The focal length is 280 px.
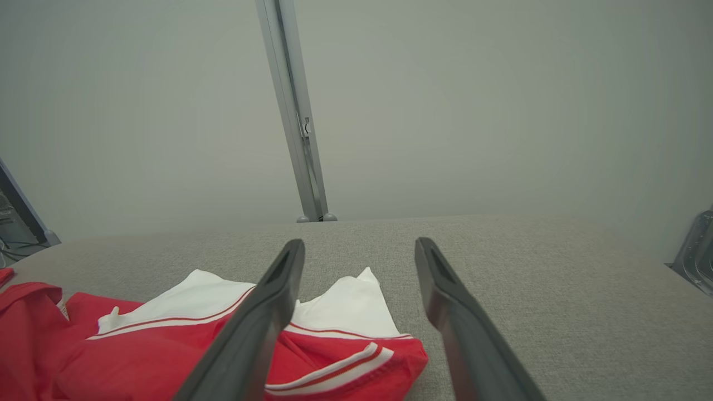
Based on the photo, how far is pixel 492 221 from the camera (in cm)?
42.2

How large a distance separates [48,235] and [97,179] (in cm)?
38.1

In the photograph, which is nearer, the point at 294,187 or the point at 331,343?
the point at 331,343

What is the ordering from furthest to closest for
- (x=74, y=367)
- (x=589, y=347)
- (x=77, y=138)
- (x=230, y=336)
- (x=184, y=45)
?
(x=77, y=138) > (x=184, y=45) > (x=589, y=347) > (x=74, y=367) > (x=230, y=336)

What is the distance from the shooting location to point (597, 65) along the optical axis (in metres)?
0.527

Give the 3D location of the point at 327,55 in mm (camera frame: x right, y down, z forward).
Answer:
(-62, -362, 593)

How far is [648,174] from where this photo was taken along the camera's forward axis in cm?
60.7

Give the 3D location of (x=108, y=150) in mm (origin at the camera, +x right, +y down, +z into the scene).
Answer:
(-695, -200, 748)

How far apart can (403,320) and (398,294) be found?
0.034 meters

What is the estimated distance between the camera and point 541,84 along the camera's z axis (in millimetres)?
560

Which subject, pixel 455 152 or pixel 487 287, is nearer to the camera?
pixel 487 287

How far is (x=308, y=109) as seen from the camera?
654mm

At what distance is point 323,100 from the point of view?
2.097ft

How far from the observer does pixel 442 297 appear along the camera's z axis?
0.079m

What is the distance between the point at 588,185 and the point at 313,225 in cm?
66.1

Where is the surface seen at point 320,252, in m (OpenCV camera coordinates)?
(-0.050, 0.041, 0.375)

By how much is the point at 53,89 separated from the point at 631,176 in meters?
1.459

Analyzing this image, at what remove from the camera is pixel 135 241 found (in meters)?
0.486

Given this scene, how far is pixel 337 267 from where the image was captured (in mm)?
338

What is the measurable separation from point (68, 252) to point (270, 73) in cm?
53.6

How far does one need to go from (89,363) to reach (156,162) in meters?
0.718

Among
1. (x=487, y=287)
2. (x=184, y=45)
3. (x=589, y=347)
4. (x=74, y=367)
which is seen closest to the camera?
(x=74, y=367)
